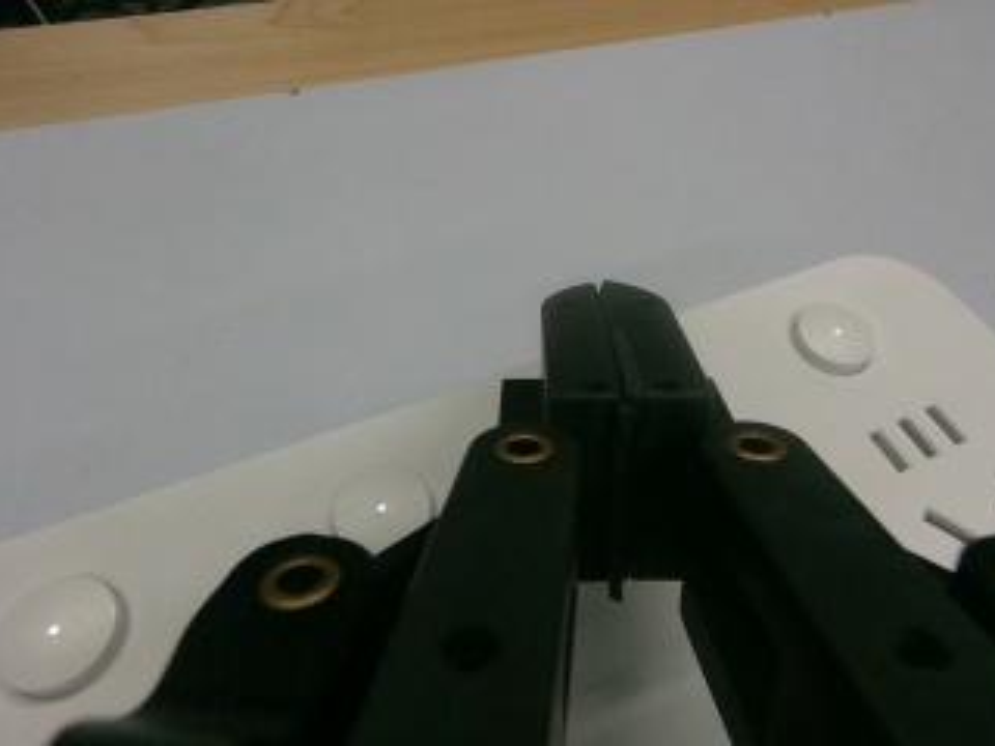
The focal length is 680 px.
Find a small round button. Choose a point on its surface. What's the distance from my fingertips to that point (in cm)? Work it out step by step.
Where the fingertips would meet: pixel (610, 385), depth ≈ 11.2 cm
Small round button: pixel (831, 334), depth ≈ 12.1 cm
Forward = object depth − fingertip depth = 12.1 − 11.2 = 0.9 cm
Right of the fingertips ≈ 4.1 cm
Down from the fingertips ≈ -0.9 cm
Total distance = √(forward² + right² + down²) = √(0.9² + 4.1² + (-0.9)²) = 4.3 cm
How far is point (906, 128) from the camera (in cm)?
22.4
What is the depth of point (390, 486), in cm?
9.9
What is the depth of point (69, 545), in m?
0.092
